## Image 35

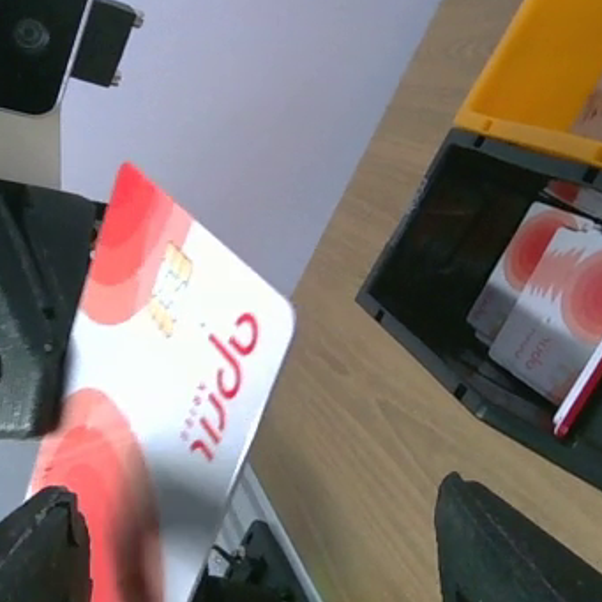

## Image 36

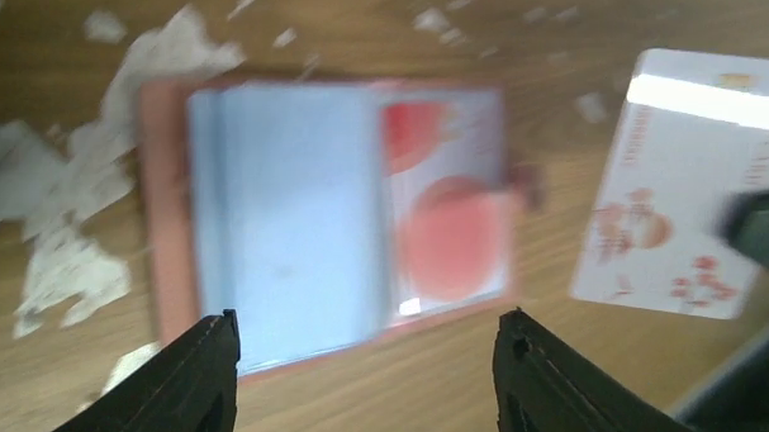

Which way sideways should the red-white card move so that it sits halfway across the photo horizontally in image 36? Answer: left
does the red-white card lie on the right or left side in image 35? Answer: left
